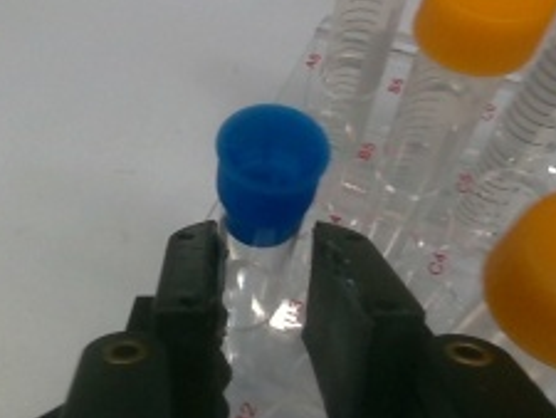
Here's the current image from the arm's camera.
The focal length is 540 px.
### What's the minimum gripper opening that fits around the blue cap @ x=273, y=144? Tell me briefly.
Just about 1.2 cm.

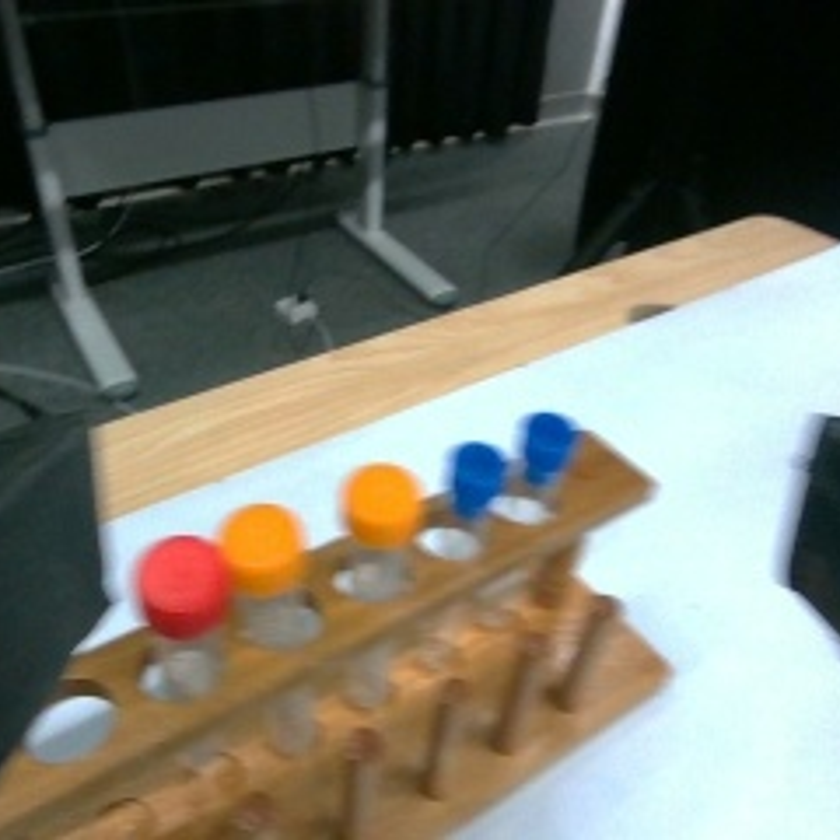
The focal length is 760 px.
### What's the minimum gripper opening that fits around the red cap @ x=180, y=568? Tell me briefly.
Just about 1.9 cm.

